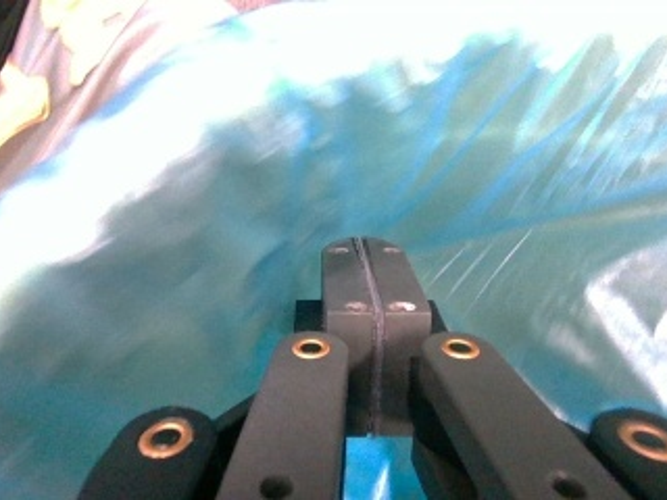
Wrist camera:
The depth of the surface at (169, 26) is 32.4 cm.
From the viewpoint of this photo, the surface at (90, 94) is 31.2 cm away.
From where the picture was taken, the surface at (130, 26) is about 32.3 cm away.
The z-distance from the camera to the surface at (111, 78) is 31.5 cm.
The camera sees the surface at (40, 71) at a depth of 30.6 cm.
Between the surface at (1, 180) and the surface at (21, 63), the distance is 8.3 cm.
